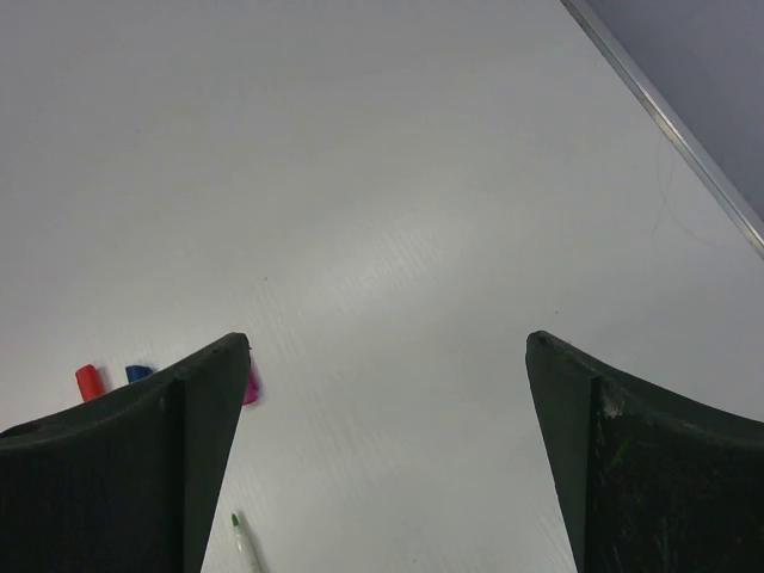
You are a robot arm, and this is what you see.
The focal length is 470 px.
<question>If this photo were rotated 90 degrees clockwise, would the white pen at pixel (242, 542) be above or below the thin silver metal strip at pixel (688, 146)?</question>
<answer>above</answer>
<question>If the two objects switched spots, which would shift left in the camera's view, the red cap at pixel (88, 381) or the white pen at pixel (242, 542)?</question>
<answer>the white pen</answer>
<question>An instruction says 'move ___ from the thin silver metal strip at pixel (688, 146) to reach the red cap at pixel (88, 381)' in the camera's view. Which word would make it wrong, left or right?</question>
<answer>right</answer>
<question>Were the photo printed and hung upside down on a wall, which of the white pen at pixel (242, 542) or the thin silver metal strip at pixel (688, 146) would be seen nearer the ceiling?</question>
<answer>the white pen</answer>
